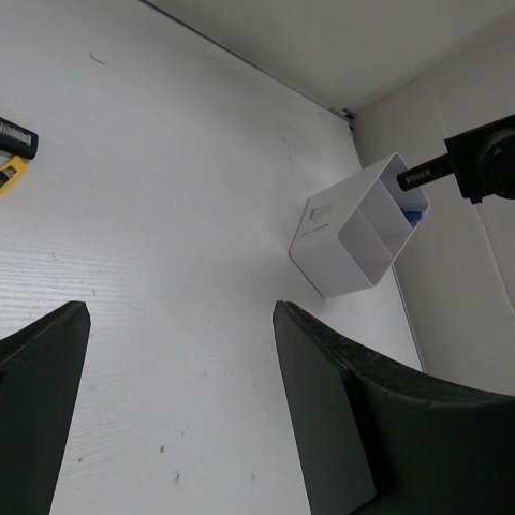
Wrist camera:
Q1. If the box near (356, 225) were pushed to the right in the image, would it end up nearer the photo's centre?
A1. No.

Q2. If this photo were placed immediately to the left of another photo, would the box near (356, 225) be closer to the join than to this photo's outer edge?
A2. Yes.

